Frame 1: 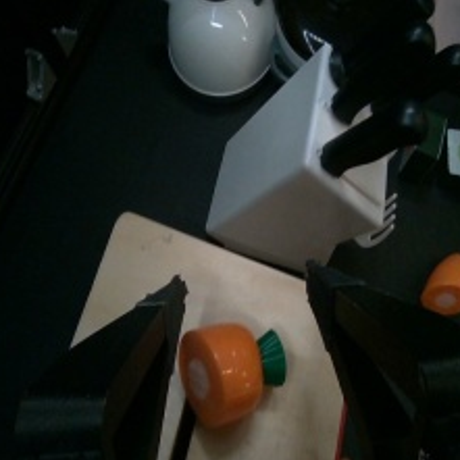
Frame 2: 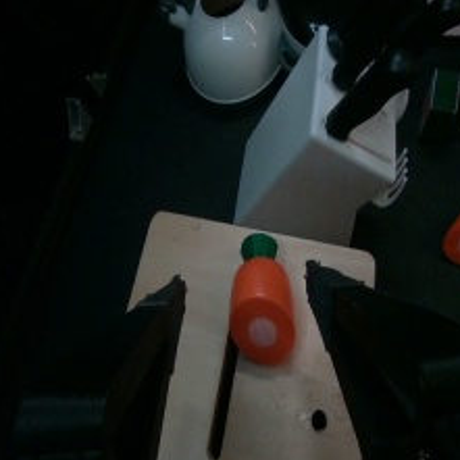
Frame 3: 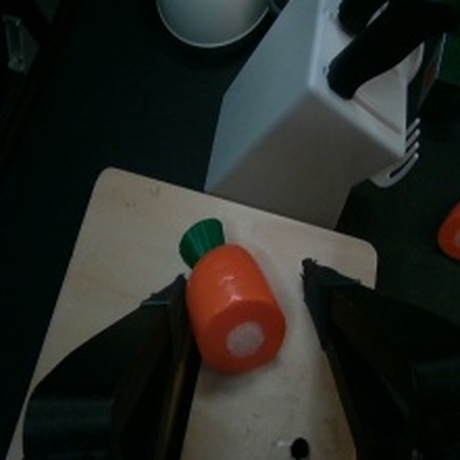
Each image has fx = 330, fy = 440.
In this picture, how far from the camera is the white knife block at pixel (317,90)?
Approximately 144 mm
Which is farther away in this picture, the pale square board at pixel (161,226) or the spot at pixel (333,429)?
The pale square board at pixel (161,226)
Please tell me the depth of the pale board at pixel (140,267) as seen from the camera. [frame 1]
Approximately 183 mm
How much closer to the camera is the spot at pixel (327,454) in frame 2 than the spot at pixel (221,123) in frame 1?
174 mm
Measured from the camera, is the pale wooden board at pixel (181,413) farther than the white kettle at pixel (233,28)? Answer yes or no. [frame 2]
No
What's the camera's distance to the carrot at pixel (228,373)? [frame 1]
Approximately 134 mm
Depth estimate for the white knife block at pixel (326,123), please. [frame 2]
Approximately 188 mm
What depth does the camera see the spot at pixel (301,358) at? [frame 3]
Approximately 137 mm
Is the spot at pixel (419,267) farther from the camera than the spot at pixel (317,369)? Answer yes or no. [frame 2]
Yes
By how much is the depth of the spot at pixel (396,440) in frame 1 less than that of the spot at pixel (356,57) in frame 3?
33 mm
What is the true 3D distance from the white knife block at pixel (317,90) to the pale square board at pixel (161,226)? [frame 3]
Approximately 86 mm
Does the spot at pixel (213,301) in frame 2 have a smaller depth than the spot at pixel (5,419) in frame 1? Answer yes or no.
Yes
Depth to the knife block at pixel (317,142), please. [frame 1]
Approximately 175 mm
